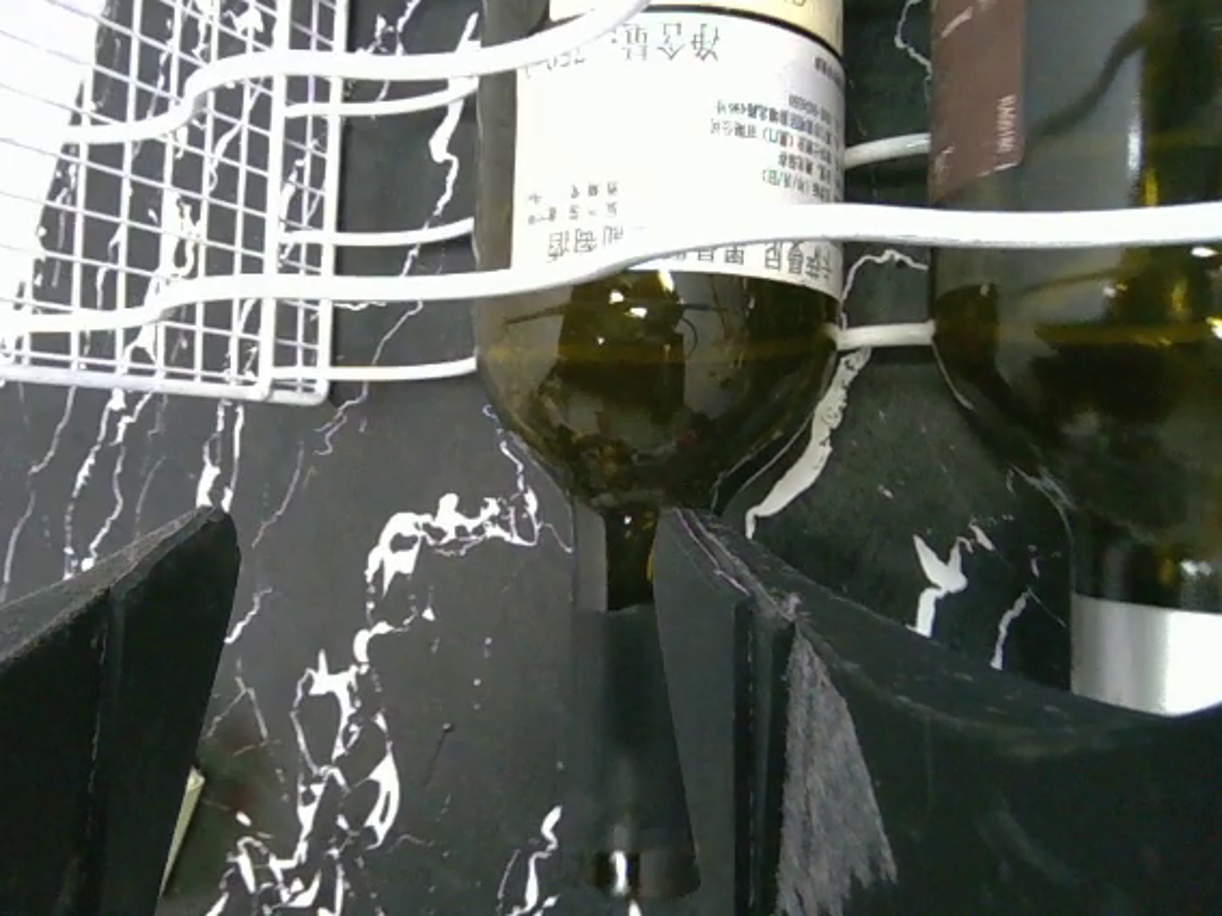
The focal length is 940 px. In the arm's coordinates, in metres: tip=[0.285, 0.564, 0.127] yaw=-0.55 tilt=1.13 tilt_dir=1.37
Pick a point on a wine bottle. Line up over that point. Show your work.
Wine bottle: pixel (1169, 54)
Spot straight below the gripper: (595, 534)
Gap right in the picture ≈ 0.100 m
Gap up in the picture ≈ 0.060 m
Picture right, in the arm's axes = (cos(yaw), sin(yaw)) = (cos(-0.55), sin(-0.55)) = (0.853, -0.523)
Picture up, in the arm's axes = (-sin(yaw), cos(yaw)) = (0.523, 0.853)
Move = gap right × picture right + gap up × picture up = 0.100 × (0.853, -0.523) + 0.060 × (0.523, 0.853) = (0.117, -0.001) m
New position = tip + move = (0.285, 0.564) + (0.117, -0.001) = (0.402, 0.563) m
Distance to move = √(0.117² + (-0.001)²) = 0.117 m
Lined up to begin with (within 0.02 m)? 0.117 ≥ 0.02, so no
